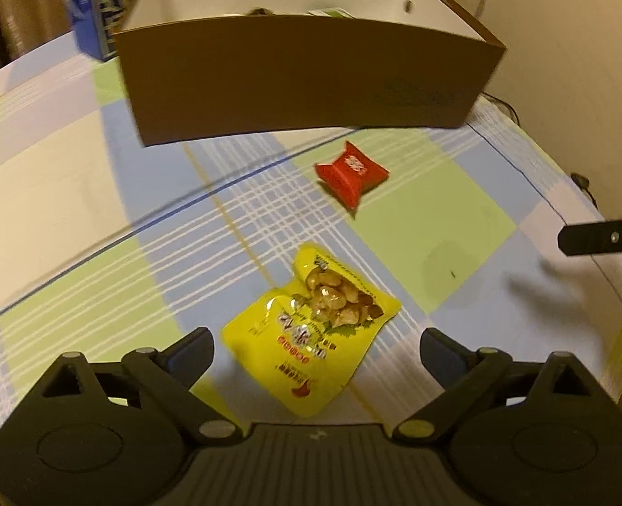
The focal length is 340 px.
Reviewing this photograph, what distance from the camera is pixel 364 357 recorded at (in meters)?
0.216

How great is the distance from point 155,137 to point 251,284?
0.534ft

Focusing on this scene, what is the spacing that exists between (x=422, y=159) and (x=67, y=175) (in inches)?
13.49

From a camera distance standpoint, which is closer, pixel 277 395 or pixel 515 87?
pixel 277 395

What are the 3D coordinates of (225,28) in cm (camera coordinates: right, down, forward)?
(-6.1, -15.6, 19.5)

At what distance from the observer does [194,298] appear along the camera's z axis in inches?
8.77

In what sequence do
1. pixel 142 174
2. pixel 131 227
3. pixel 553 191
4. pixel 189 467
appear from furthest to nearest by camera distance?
pixel 553 191 → pixel 142 174 → pixel 131 227 → pixel 189 467

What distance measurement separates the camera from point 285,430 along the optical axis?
6.1 centimetres

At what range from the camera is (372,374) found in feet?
0.694

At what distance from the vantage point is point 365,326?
21.7 cm

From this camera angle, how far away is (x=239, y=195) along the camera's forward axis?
26.6 cm

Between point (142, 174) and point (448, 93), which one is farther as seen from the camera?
point (448, 93)

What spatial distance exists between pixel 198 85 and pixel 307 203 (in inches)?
5.15

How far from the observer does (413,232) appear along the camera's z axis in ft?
0.886

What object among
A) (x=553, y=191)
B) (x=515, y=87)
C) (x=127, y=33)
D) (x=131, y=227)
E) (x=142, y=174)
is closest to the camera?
(x=127, y=33)

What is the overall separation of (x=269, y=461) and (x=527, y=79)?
0.967m

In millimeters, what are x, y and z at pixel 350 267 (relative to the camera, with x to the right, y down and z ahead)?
(29, 10, 246)

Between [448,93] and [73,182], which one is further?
[448,93]

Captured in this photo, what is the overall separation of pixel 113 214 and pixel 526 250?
1.202 feet

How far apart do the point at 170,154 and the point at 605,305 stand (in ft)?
1.518

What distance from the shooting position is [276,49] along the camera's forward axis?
22.0 cm

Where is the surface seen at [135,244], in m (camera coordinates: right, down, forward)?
(-0.133, -0.006, 0.234)

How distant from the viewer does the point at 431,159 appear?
0.316 meters
